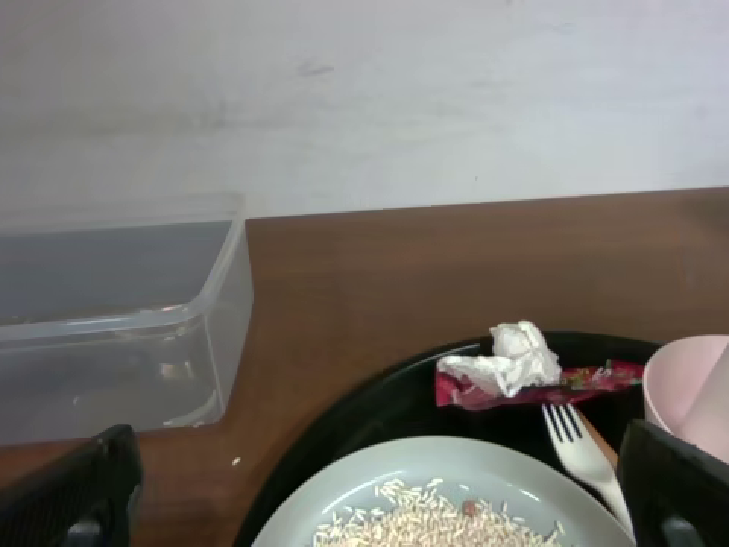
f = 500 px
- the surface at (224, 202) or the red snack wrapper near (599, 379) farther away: The surface at (224, 202)
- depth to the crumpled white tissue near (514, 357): 12.3 inches
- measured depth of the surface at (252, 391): 14.2 inches
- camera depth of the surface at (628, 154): 23.6 inches
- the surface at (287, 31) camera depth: 20.9 inches
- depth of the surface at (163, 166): 23.8 inches
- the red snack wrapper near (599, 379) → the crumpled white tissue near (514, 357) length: 2.1 inches
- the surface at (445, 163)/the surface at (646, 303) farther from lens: The surface at (445, 163)
